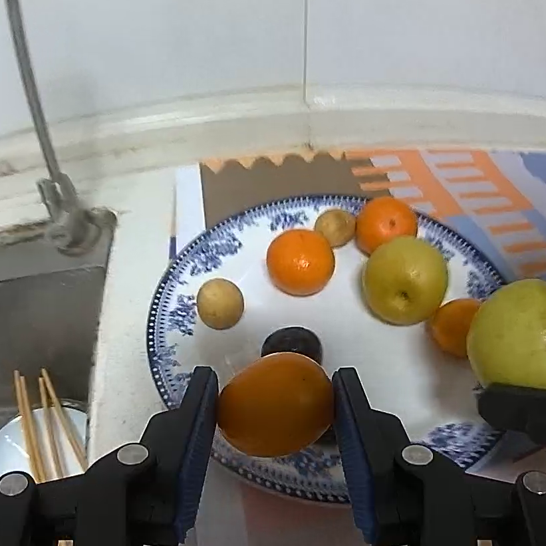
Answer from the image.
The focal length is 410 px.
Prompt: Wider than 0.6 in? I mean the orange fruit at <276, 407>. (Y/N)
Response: Y

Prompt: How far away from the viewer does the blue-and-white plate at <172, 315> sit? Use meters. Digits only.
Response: 0.224

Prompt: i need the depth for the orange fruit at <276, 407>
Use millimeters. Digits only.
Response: 102

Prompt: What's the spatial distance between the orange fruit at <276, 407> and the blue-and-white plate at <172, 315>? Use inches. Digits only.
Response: 5.3

